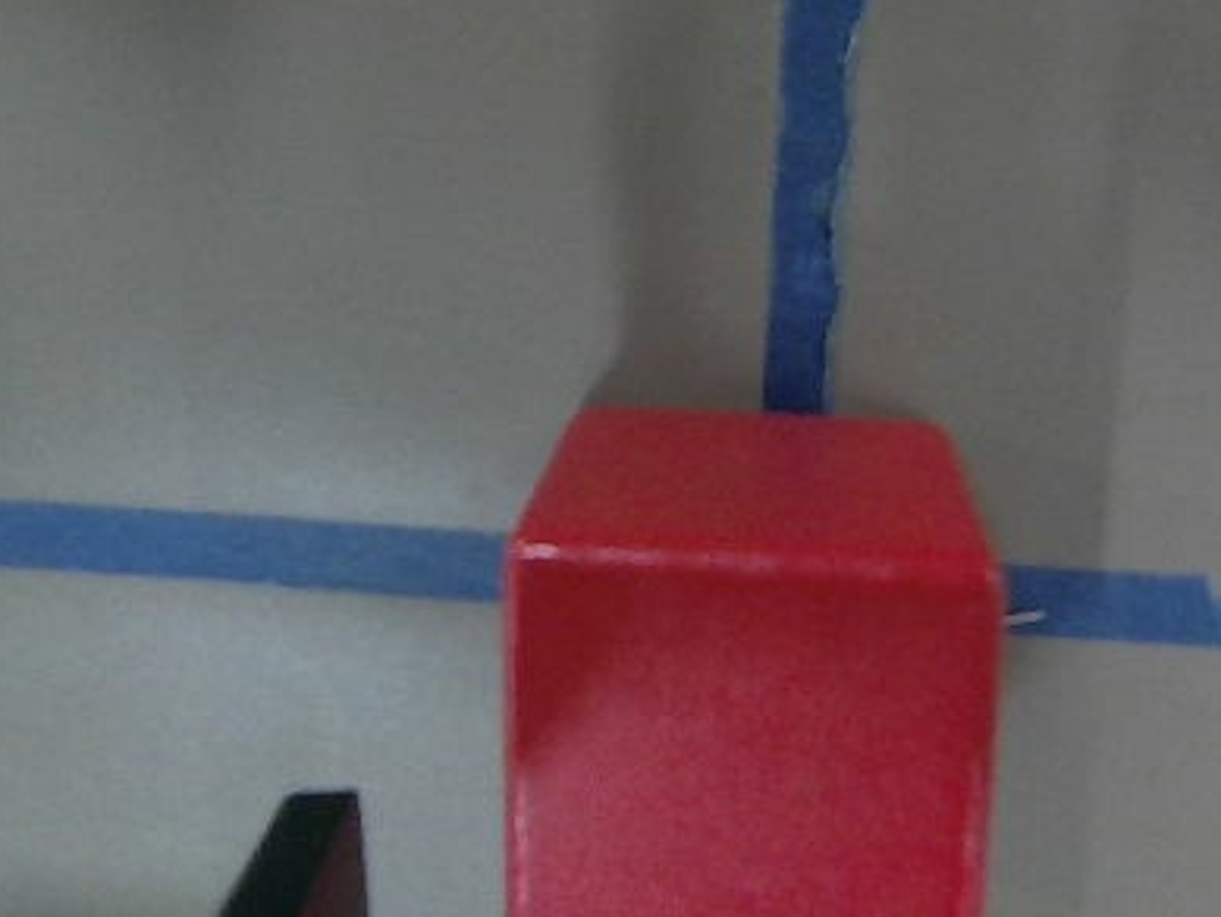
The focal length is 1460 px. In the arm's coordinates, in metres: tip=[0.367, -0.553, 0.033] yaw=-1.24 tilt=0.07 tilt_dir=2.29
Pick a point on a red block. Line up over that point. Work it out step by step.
Red block: pixel (758, 601)
Spot straight below the gripper: (798, 814)
Offset right in the picture ≈ -0.004 m
Offset up in the picture ≈ 0.028 m
Picture right, in the arm's axes = (cos(yaw), sin(yaw)) = (cos(-1.24), sin(-1.24)) = (0.325, -0.946)
Picture up, in the arm's axes = (-sin(yaw), cos(yaw)) = (0.946, 0.325)
Move = offset right * picture right + offset up * picture up = -0.004 * (0.325, -0.946) + 0.028 * (0.946, 0.325) = (0.025, 0.013) m
Goal = tip + move = (0.367, -0.553) + (0.025, 0.013) = (0.392, -0.540) m
Length of the move = sqrt(0.025^2 + 0.013^2) = 0.028 m
Lined up already (within 0.02 m)? 0.028 >= 0.02, so no
